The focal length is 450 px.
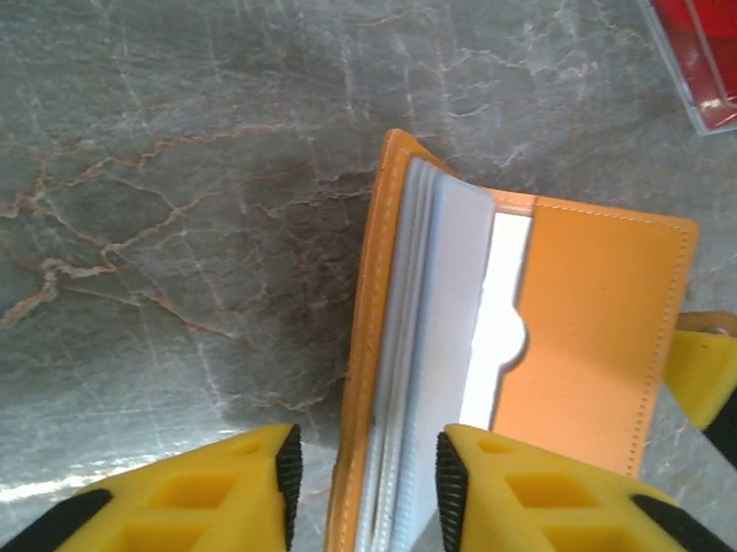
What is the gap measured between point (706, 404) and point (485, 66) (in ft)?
0.454

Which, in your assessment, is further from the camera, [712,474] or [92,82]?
[712,474]

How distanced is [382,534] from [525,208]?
110 mm

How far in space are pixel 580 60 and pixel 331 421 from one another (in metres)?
0.168

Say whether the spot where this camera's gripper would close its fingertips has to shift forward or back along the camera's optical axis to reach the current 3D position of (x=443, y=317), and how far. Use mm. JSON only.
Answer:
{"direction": "forward", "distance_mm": 33}

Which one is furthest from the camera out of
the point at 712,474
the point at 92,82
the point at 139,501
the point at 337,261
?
the point at 712,474

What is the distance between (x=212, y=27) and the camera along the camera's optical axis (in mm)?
109

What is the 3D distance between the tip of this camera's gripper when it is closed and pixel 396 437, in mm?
22

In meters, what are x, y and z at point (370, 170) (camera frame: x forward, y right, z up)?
(0.138, 0.002, 0.032)

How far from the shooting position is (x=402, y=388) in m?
0.113

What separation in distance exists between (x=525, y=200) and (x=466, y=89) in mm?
43

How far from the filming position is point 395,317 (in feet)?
0.362

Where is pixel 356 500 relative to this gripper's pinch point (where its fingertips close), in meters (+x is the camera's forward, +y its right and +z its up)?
(0.017, -0.003, -0.020)

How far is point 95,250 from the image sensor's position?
10.4 centimetres

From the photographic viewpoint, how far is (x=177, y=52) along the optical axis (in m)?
0.106

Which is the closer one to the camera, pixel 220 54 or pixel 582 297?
pixel 220 54

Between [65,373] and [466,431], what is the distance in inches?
3.62

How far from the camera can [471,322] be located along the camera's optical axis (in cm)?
15.1

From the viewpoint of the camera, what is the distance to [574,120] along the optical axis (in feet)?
0.598

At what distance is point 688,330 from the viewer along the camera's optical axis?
168mm

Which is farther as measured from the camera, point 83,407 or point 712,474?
point 712,474

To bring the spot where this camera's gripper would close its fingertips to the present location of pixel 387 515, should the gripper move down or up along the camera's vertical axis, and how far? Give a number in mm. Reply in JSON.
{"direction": "down", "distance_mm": 26}

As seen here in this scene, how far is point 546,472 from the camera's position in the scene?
7.0 centimetres

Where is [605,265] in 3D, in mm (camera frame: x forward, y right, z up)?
(155, 83, 4)

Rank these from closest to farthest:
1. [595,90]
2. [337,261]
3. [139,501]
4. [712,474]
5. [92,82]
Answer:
1. [139,501]
2. [92,82]
3. [337,261]
4. [595,90]
5. [712,474]

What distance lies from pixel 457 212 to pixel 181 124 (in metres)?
0.074

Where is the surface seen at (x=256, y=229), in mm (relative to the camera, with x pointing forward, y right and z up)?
(123, -29, 13)
